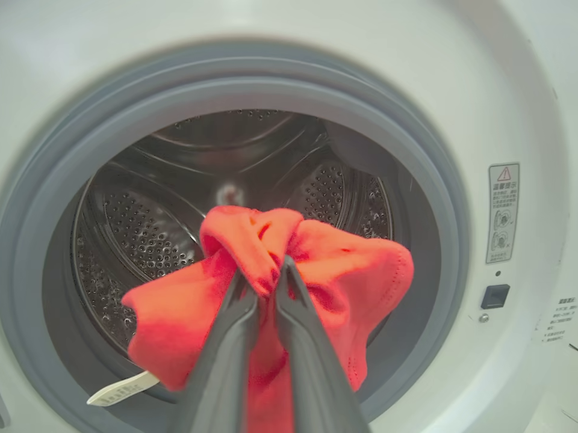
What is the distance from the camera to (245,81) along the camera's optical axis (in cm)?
14.6

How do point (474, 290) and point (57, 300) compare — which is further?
point (474, 290)

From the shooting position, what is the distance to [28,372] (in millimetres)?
160

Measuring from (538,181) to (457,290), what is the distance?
0.300ft

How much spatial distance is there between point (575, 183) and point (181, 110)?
0.823ft

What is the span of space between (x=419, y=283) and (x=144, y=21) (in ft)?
0.805

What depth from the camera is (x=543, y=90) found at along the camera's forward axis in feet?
0.594

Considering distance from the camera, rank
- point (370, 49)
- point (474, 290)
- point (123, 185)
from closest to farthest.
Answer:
point (370, 49) < point (474, 290) < point (123, 185)

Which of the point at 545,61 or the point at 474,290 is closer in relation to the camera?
the point at 545,61

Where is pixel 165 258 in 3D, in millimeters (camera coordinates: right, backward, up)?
(-213, -494, -74)

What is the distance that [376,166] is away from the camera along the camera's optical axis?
0.213 metres

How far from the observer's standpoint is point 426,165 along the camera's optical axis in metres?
0.182

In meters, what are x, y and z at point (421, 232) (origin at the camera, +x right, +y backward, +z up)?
(0.092, -0.219, -0.011)

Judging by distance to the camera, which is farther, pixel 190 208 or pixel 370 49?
pixel 190 208

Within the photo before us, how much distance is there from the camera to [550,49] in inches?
6.52

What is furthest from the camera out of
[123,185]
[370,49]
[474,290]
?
[123,185]

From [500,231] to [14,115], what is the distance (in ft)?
0.980

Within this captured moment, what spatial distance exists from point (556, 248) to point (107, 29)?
31.0 centimetres

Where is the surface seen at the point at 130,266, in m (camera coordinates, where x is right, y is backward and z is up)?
(-0.267, -0.477, -0.086)

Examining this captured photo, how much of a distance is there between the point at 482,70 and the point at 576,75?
0.053m

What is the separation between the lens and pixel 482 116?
0.186 meters

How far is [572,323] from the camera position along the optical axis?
25.9 centimetres

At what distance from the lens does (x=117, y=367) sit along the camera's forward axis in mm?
231
